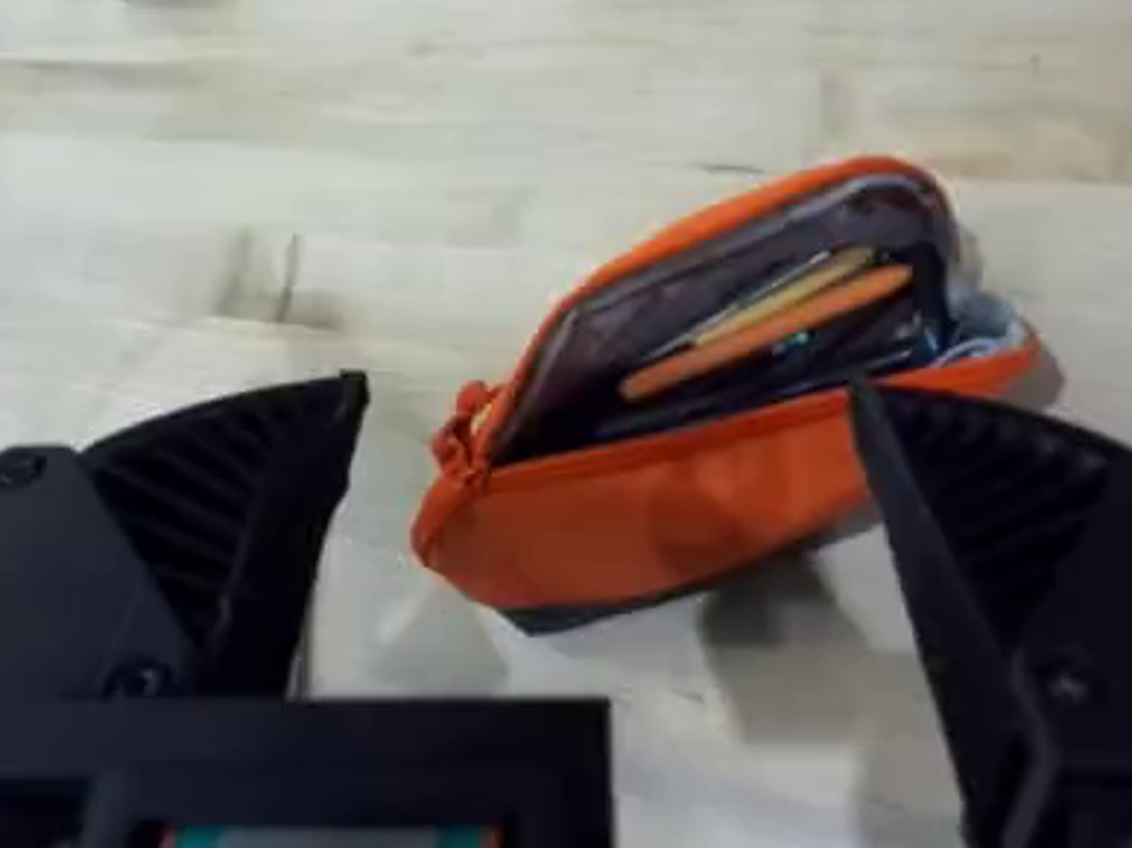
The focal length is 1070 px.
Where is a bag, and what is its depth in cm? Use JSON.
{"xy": [606, 498], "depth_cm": 35.5}
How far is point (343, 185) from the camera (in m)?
0.528
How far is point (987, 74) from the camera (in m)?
0.429
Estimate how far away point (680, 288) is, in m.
0.360
